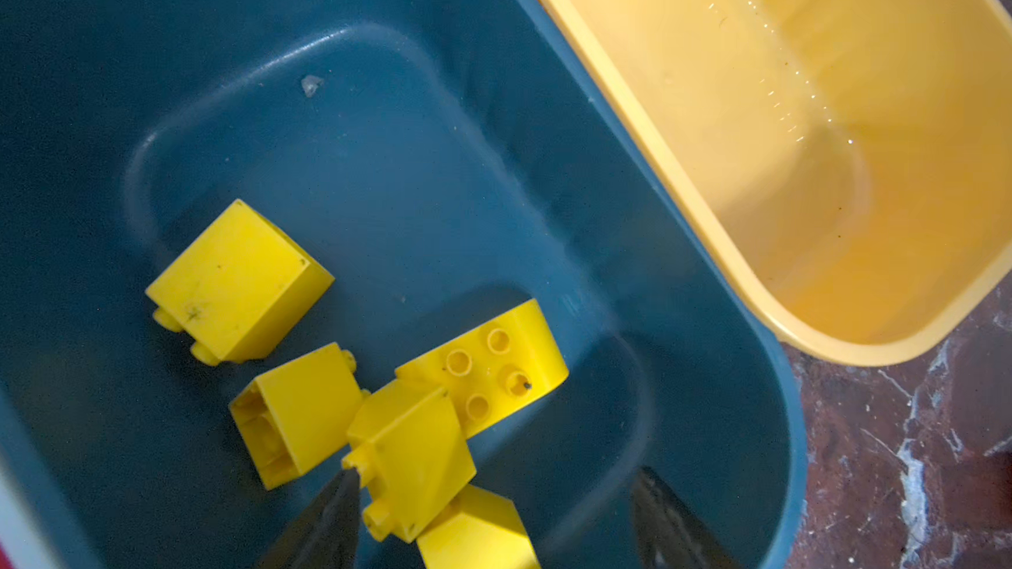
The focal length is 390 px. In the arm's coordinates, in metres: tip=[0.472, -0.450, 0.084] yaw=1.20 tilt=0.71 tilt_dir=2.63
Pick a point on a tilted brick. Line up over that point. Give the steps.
Tilted brick: at (413, 452)
Spot straight below the gripper: (478, 460)
Error right in the picture ~ -0.021 m
Error up in the picture ~ 0.005 m
Picture right, in the arm's axes = (cos(yaw), sin(yaw)) = (cos(1.20), sin(1.20)) = (0.362, 0.932)
Picture up, in the arm's axes = (-sin(yaw), cos(yaw)) = (-0.932, 0.362)
Move = error right * picture right + error up * picture up = -0.021 * (0.362, 0.932) + 0.005 * (-0.932, 0.362) = (-0.012, -0.018) m
Goal = tip + move = (0.472, -0.450) + (-0.012, -0.018) = (0.460, -0.468) m
Distance to move = sqrt((-0.012)**2 + (-0.018)**2) = 0.022 m
Lined up already (within 0.02 m)? 0.022 >= 0.02, so no
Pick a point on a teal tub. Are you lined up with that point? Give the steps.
Teal tub: at (362, 132)
Spot straight below the gripper: (478, 460)
Error right in the picture ~ -0.049 m
Error up in the picture ~ 0.120 m
Picture right, in the arm's axes = (cos(yaw), sin(yaw)) = (cos(1.20), sin(1.20)) = (0.362, 0.932)
Picture up, in the arm's axes = (-sin(yaw), cos(yaw)) = (-0.932, 0.362)
Move = error right * picture right + error up * picture up = -0.049 * (0.362, 0.932) + 0.120 * (-0.932, 0.362) = (-0.130, -0.002) m
Goal = tip + move = (0.472, -0.450) + (-0.130, -0.002) = (0.342, -0.452) m
Distance to move = sqrt((-0.130)**2 + (-0.002)**2) = 0.130 m
Lined up (within 0.02 m)? 0.130 >= 0.02, so no
